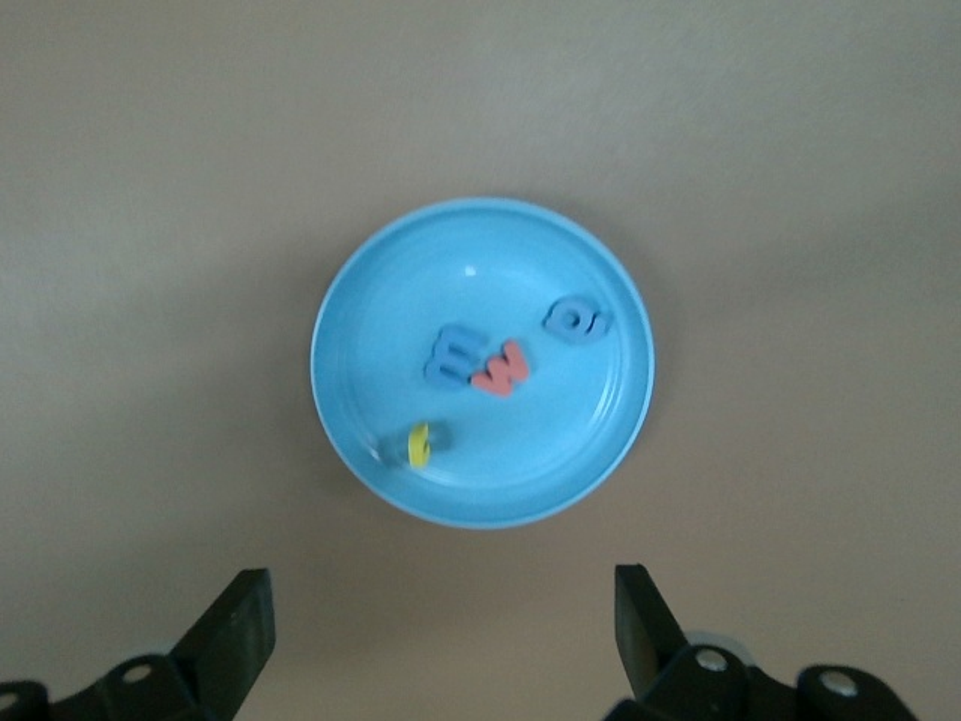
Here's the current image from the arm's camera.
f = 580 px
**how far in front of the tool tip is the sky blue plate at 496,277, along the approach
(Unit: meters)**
roughly 0.19 metres

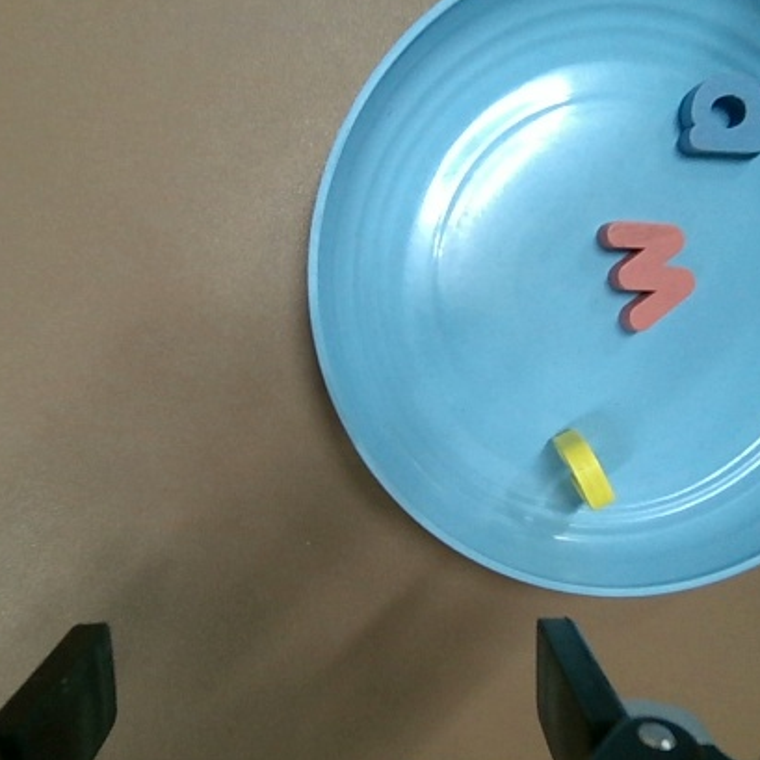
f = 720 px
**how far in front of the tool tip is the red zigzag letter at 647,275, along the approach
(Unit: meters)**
roughly 0.07 metres

